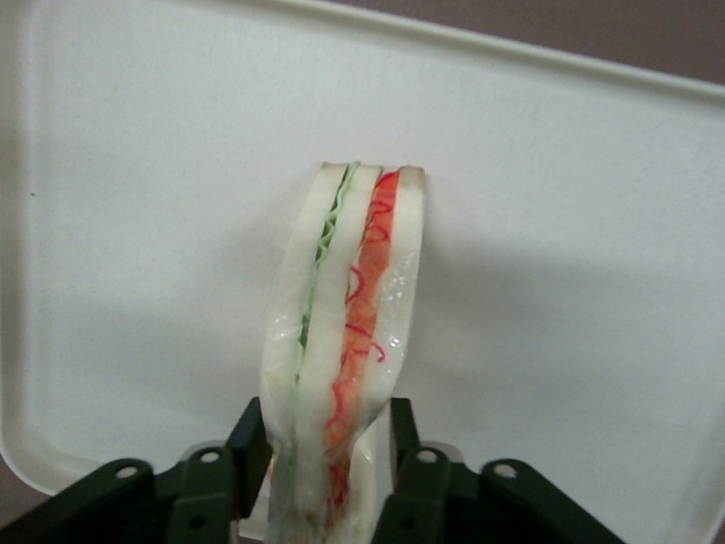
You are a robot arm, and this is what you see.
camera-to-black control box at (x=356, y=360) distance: black control box not visible
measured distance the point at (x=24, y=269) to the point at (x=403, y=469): 21.9cm
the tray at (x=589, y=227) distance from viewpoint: 20.1cm
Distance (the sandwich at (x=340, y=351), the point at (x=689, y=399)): 19.4cm
